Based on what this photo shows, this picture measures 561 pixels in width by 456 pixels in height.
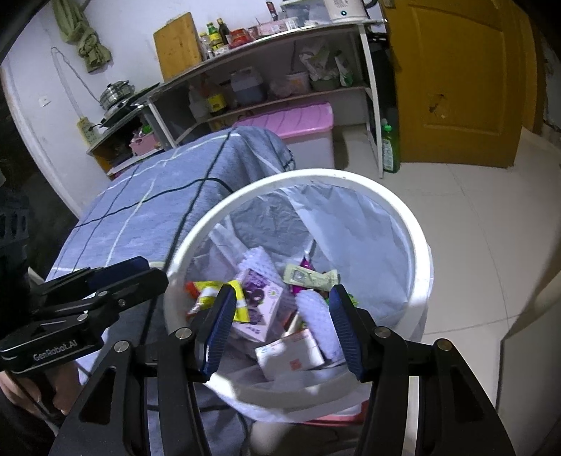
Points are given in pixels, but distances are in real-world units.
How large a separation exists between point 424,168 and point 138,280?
1207 millimetres

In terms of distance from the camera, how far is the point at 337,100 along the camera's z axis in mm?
1115

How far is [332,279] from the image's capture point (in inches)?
11.37

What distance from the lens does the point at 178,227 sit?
0.839ft

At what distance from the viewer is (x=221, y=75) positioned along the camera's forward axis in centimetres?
102.1

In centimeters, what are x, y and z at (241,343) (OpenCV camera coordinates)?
(-4.3, 12.6, 21.5)

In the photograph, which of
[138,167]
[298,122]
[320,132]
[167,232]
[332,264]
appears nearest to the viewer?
[167,232]

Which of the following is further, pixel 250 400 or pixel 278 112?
pixel 278 112

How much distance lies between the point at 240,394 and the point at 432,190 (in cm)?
104.9

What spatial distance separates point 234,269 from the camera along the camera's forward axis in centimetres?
27.1

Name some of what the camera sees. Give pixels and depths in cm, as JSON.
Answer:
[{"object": "purple carton", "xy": [262, 298], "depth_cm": 23.3}, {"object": "green sachet", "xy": [310, 277], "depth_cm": 29.0}, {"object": "white box", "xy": [293, 355], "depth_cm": 16.2}]

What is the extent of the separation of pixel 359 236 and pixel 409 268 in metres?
0.10

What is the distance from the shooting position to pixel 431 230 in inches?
27.63

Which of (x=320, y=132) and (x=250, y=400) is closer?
(x=250, y=400)

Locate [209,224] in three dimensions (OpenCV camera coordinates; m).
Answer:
(-0.084, -0.005, 0.253)

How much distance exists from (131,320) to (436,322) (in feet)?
2.38

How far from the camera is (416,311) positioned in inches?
4.52

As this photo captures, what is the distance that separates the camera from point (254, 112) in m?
1.13
